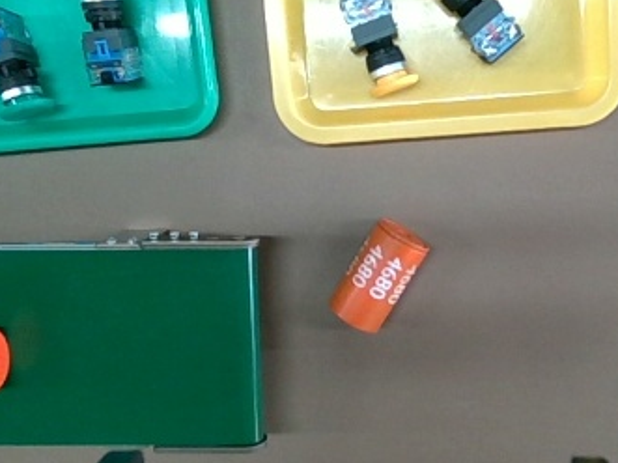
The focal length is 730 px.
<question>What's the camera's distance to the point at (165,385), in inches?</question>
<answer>21.8</answer>
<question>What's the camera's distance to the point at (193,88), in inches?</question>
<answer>22.8</answer>
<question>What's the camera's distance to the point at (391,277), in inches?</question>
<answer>21.5</answer>
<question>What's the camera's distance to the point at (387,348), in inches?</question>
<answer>23.4</answer>
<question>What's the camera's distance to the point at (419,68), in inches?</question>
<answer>21.8</answer>
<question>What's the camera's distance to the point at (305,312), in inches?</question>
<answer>23.6</answer>
